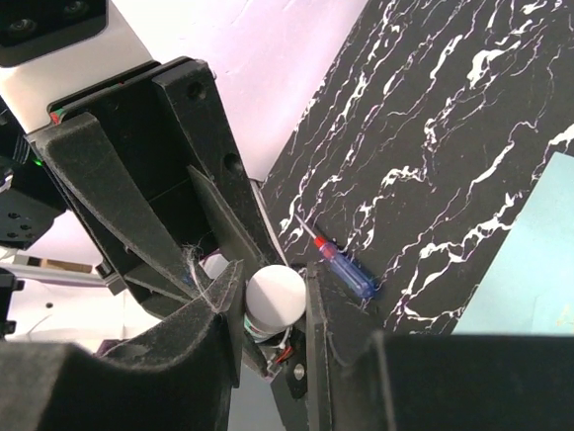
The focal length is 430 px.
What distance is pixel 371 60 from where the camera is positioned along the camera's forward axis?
574mm

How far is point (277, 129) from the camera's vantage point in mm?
741

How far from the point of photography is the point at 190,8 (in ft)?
1.961

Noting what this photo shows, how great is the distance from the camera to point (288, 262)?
642mm

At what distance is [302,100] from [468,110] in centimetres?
32.9

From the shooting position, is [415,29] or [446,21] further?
[415,29]

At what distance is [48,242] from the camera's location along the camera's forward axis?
2.525ft

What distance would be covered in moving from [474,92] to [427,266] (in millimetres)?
181

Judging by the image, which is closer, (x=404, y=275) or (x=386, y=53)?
(x=404, y=275)

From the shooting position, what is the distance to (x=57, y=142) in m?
0.150

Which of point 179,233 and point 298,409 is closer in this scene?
point 179,233

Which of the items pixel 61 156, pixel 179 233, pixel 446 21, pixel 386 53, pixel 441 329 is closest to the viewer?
pixel 61 156

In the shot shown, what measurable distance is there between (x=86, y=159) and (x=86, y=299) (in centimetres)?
37.1

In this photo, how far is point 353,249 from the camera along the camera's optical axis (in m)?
0.526

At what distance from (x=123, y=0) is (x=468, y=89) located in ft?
1.476

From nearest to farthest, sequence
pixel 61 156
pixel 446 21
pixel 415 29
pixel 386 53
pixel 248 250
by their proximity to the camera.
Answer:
pixel 61 156 < pixel 248 250 < pixel 446 21 < pixel 415 29 < pixel 386 53

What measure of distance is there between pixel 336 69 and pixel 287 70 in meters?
0.092

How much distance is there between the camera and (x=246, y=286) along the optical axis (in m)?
0.134

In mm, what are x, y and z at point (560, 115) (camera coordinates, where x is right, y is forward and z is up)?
(227, 346, 83)

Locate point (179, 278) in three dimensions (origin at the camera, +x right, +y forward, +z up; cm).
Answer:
(-4.2, 16.9, -2.5)

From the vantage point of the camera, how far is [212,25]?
0.620 metres

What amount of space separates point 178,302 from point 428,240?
0.300 meters

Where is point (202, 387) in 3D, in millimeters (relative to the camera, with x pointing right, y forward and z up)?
(-15, 76, -30)
